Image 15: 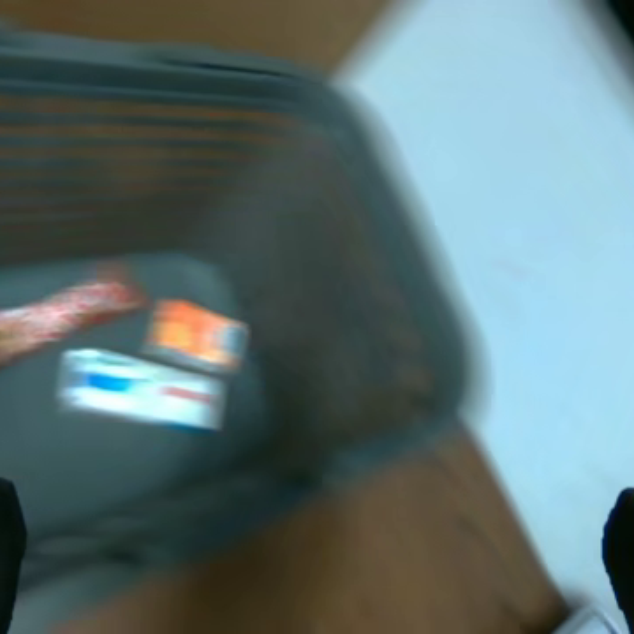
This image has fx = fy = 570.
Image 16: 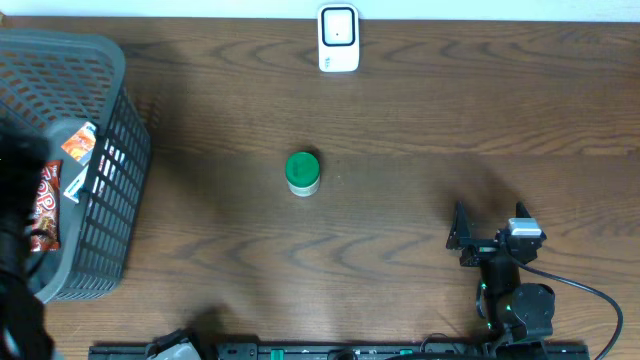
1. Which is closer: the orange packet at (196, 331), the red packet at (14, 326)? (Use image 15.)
the red packet
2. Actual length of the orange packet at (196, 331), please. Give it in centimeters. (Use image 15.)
9.3 cm
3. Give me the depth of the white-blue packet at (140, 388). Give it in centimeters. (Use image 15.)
52.4 cm
